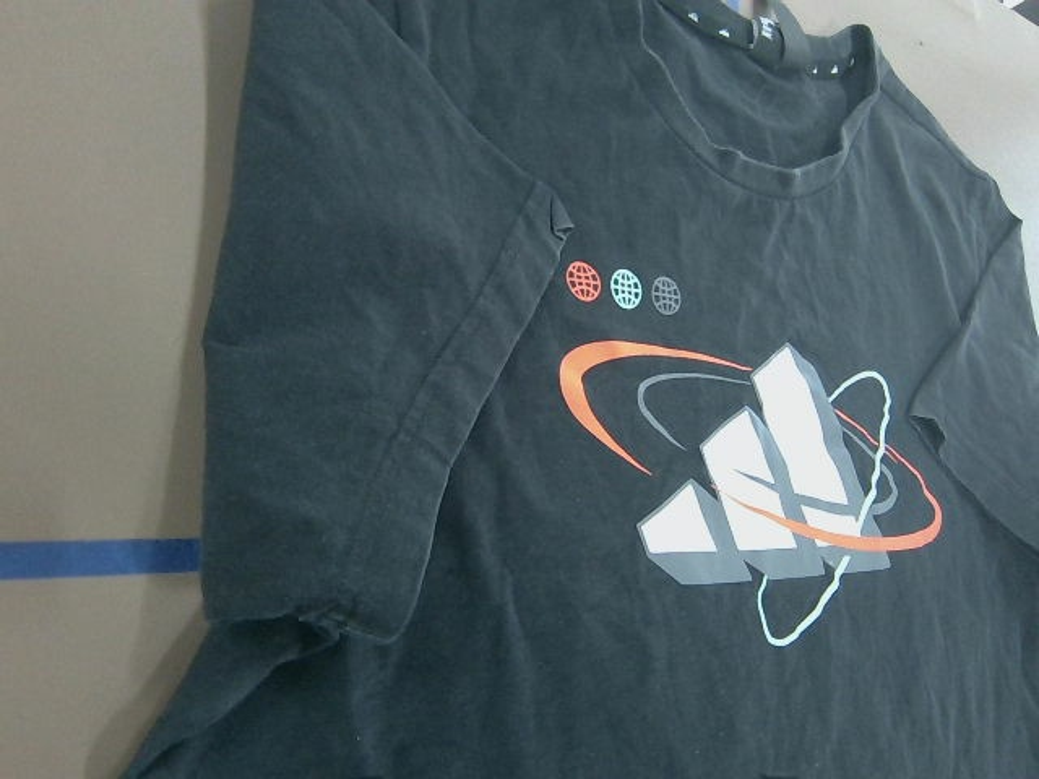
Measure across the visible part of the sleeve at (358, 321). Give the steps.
True span: about 10.9 cm
Edge pixels: (211, 299), (514, 346)
Span in the image = sqrt((514 - 211)^2 + (346 - 299)^2) = 307 px
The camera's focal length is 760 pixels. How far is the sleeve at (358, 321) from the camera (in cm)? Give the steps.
Distance from the camera = focal length * true span / span in the image = 760 * 10.9 / 307 = 27.0 cm
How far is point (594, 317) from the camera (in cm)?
31.8
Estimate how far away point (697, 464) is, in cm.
33.7
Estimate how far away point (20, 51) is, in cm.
22.3
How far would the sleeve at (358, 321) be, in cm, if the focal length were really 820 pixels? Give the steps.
Distance from the camera = focal length * true span / span in the image = 820 * 10.9 / 307 = 29.1 cm
